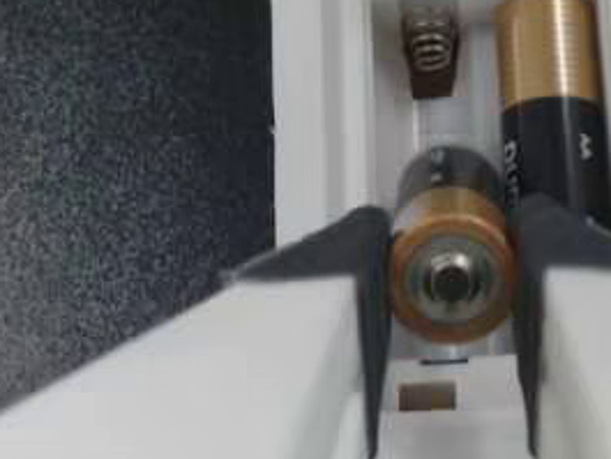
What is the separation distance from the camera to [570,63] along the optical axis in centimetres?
19.4

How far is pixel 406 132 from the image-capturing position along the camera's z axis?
8.05 inches

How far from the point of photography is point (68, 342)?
0.689 ft

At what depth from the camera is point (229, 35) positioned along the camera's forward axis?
0.738 feet

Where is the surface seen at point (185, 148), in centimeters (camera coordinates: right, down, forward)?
(-1.8, -1.2, 21.9)

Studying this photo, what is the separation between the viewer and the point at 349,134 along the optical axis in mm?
192

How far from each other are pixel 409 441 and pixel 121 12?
0.09 meters

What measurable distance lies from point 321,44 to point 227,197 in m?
0.03

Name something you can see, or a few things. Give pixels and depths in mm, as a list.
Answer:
- battery [453, 273]: 128 mm
- small coil spring [423, 42]: 203 mm

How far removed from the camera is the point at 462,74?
0.679 feet

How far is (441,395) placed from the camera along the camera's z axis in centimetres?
17.9

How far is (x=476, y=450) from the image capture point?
0.575 ft

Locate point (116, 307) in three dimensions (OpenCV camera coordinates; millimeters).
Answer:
(-27, 11, 211)
